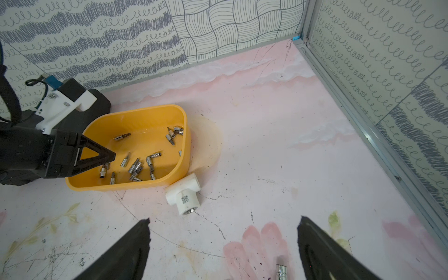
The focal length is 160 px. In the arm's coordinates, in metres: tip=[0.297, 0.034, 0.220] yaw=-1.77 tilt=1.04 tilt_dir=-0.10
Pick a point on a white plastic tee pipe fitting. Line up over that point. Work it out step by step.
White plastic tee pipe fitting: pixel (183, 194)
Going straight down, the gripper lands at: (242, 238)
Offset right in the picture ≈ -0.098 m
Offset up in the picture ≈ 0.061 m
Picture right, in the arm's axes = (cos(yaw), sin(yaw)) = (cos(-1.77), sin(-1.77)) = (-0.198, -0.980)
Picture up, in the arm's axes = (-sin(yaw), cos(yaw)) = (0.980, -0.198)
Move = offset right × picture right + offset up × picture up = -0.098 × (-0.198, -0.980) + 0.061 × (0.980, -0.198) = (0.079, 0.084) m
Goal = tip + move = (0.297, 0.034) + (0.079, 0.084) = (0.376, 0.118) m
Distance to move = √(0.079² + 0.084²) = 0.115 m
Lined up before the move (within 0.02 m)? 0.115 ≥ 0.02, so no
